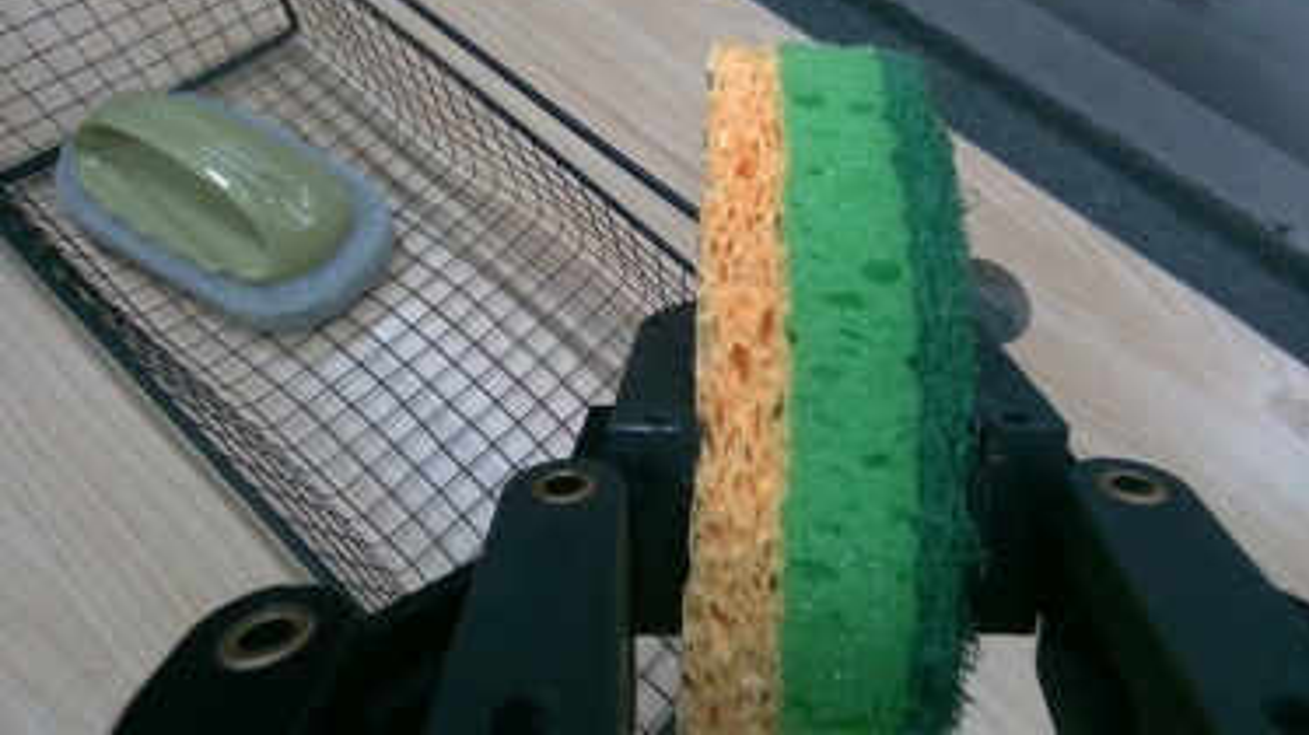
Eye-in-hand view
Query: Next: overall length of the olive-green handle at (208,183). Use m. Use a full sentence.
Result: Along its longest axis, the olive-green handle at (208,183) measures 0.11 meters.
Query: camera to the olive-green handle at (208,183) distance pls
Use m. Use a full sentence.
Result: Looking through the camera, the olive-green handle at (208,183) is about 0.29 meters away.
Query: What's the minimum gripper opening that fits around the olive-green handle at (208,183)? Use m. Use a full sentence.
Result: A grasp on the olive-green handle at (208,183) requires a jaw opening of about 0.06 meters.
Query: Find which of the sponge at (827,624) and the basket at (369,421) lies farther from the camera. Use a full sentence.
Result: In terms of distance to the camera, between the sponge at (827,624) and the basket at (369,421) the larger belongs to the basket.
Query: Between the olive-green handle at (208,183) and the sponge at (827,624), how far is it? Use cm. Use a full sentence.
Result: The distance of the sponge at (827,624) from the olive-green handle at (208,183) is about 31 centimeters.
